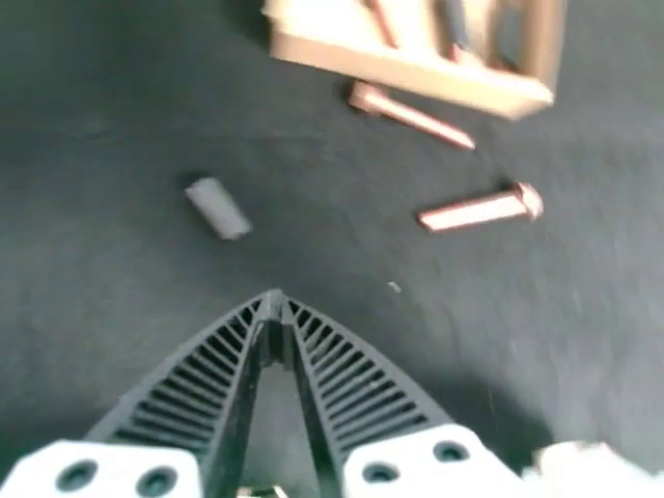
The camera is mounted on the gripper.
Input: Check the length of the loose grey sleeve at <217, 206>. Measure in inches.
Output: I'd say 1.6in.
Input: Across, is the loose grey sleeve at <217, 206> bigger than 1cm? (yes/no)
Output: yes
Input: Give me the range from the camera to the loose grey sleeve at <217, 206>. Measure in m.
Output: Estimated at 0.268m.
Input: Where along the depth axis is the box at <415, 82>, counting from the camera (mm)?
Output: About 285mm from the camera.
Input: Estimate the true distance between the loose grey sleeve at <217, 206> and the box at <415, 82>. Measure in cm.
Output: Around 14.0cm, point to point.
